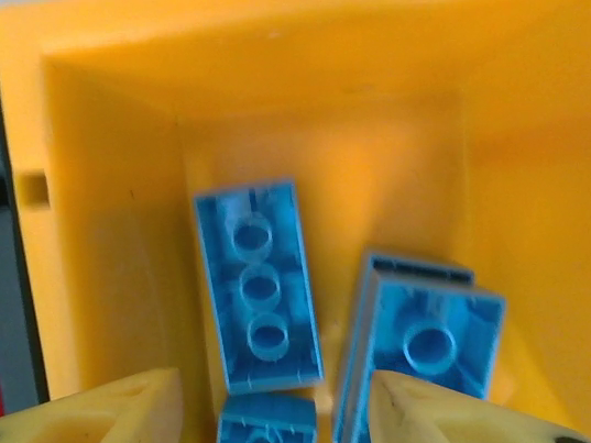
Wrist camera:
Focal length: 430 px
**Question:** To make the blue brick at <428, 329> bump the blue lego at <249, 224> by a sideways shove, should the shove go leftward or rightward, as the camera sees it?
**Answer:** Leftward

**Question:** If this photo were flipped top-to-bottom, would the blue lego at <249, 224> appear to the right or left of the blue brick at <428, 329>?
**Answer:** Left

